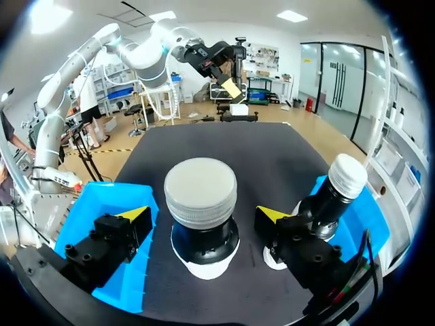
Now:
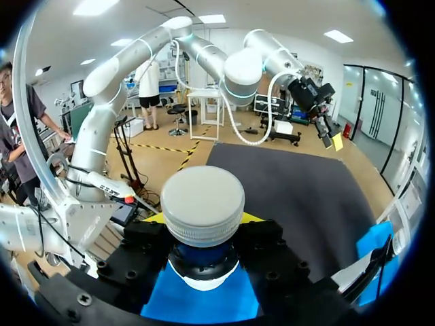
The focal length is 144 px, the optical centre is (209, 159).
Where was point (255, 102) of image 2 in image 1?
[211, 90]
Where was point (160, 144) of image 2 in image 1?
[121, 146]
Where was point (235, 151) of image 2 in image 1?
[164, 131]
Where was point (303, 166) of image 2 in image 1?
[233, 131]
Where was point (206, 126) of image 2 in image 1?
[163, 122]
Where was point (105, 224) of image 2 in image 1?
[63, 213]
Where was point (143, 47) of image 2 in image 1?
[78, 59]
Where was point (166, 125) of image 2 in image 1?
[126, 127]
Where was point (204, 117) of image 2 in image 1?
[161, 113]
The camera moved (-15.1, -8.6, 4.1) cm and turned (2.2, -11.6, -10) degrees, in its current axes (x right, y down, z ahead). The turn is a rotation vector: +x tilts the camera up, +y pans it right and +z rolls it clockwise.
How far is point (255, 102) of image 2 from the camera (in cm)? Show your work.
Same point in image 1: (211, 90)
Lens distortion: too large to triangulate
Depth ≈ 327.7 cm
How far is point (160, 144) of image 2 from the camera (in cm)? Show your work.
Same point in image 1: (121, 146)
Lens distortion: too large to triangulate
Depth ≈ 215.8 cm
